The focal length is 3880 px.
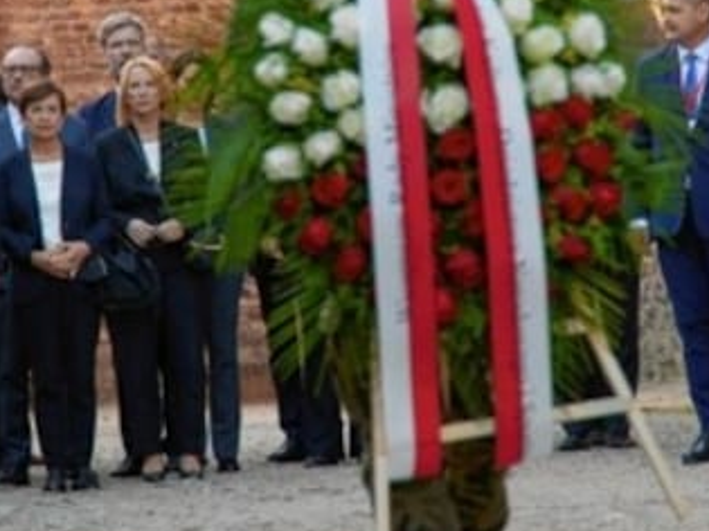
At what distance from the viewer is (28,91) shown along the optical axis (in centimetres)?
1770

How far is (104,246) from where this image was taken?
57.4ft

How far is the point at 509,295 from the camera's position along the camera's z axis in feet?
28.6

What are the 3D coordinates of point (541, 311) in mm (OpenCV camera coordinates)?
(420, 104, 8736)

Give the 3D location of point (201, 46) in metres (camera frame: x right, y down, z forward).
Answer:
(-0.36, -0.51, 9.06)

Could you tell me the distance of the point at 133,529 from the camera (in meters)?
14.4

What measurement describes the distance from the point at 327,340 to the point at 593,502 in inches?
216

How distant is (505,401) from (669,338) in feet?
60.9

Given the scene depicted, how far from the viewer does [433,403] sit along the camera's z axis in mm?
8556

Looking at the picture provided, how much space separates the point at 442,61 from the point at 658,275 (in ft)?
60.2

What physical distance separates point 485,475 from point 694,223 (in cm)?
764

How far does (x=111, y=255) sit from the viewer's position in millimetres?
17531

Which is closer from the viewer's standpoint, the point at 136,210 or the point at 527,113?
the point at 527,113

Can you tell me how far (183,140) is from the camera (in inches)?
679

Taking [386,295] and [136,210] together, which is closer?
[386,295]

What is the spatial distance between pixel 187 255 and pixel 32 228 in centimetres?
72

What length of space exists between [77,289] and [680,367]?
32.8 feet

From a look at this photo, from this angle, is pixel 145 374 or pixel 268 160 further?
pixel 145 374

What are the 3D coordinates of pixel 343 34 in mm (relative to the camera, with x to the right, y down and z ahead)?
(-25, -514, 8647)

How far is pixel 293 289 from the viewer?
29.0 feet

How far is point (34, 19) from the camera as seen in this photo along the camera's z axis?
27.5m
